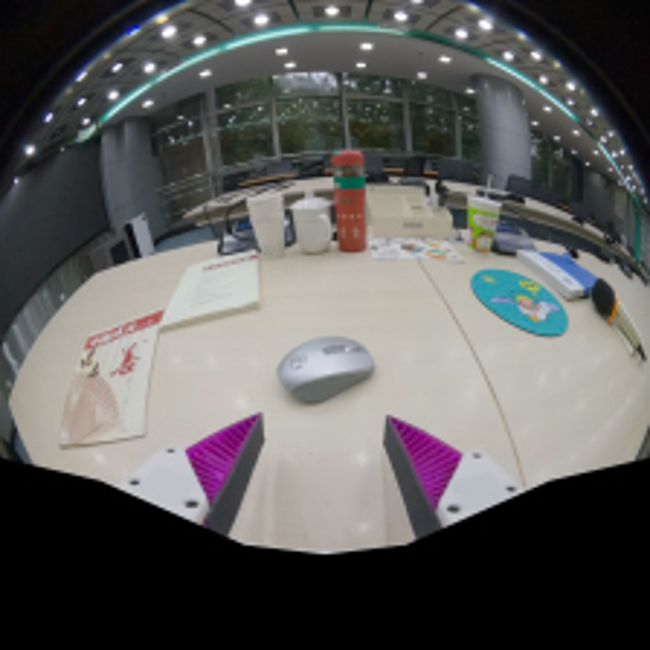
Tell me the width of the small grey mouse in the real world. Tell me briefly. Probably around 8.7 cm.
Could you estimate how far the small grey mouse is from the camera? Tell me briefly. Approximately 23.7 cm.
